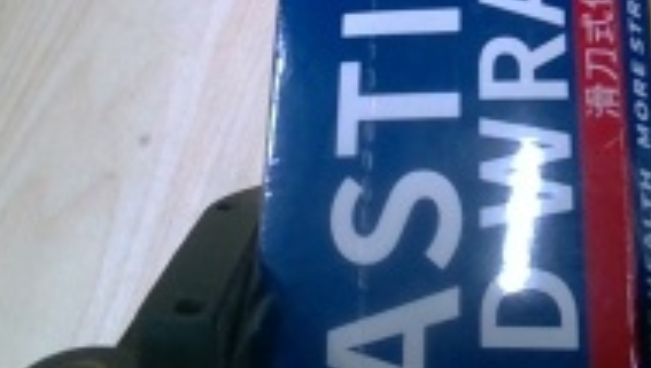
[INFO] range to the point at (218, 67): 0.24 m
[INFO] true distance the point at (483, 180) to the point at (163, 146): 0.17 m
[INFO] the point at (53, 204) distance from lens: 0.23 m
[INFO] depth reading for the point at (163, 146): 0.24 m
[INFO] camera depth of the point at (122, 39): 0.24 m
